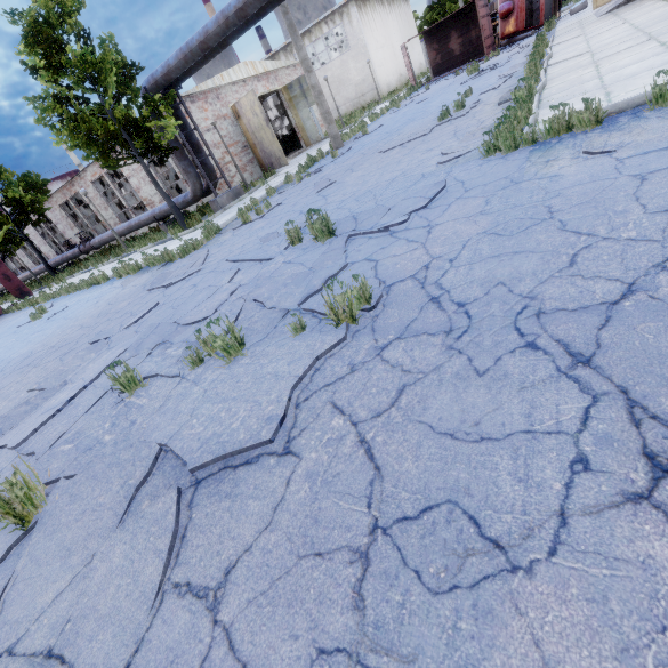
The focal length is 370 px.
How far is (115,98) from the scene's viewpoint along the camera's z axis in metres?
13.9

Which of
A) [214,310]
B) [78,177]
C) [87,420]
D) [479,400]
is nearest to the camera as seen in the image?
[479,400]

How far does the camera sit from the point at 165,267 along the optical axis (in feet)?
34.1

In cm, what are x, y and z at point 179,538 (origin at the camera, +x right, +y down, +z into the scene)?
(-93, 123, 221)

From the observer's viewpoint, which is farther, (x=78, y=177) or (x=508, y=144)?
(x=78, y=177)

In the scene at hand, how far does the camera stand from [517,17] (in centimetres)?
2266

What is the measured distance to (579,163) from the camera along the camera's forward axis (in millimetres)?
4115

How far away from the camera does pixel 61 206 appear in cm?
2733

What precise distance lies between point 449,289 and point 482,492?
1.88m

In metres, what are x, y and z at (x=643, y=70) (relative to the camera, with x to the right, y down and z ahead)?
(5.15, -4.39, 6.05)

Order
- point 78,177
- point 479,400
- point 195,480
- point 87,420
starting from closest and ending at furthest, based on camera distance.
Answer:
point 479,400 → point 195,480 → point 87,420 → point 78,177

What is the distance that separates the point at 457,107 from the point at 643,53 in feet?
14.4

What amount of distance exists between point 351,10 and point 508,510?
131 feet

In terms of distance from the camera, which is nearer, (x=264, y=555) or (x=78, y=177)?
(x=264, y=555)

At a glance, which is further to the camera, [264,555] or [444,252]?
[444,252]

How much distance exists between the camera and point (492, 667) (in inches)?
48.0

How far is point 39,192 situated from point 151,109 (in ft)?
46.8

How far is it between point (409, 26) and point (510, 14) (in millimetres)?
22316

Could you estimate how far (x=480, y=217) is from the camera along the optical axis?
13.4 ft

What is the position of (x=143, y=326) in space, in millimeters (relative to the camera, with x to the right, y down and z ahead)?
(-3341, -140, 6370)

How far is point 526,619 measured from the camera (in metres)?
1.28

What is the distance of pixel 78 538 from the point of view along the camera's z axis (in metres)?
2.57

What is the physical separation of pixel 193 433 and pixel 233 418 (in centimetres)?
38
